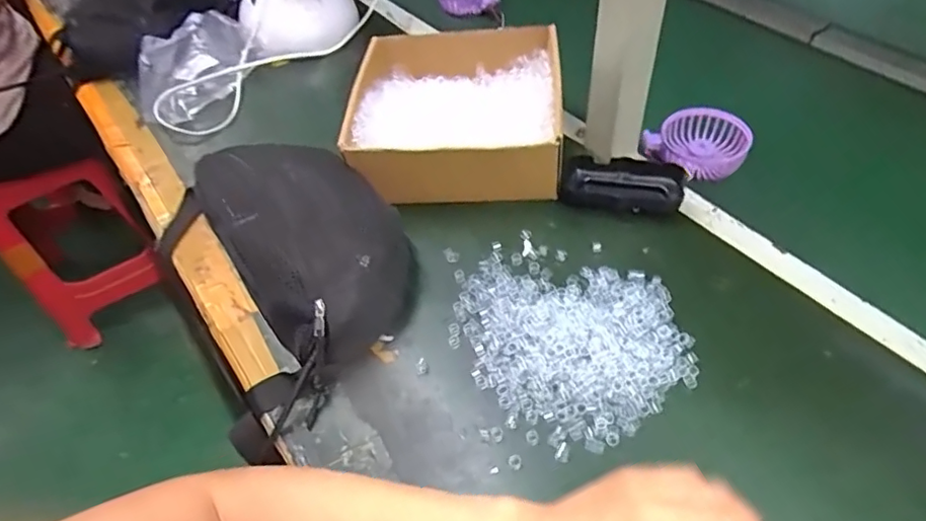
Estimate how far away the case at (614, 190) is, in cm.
54.5
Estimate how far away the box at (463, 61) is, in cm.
58.8
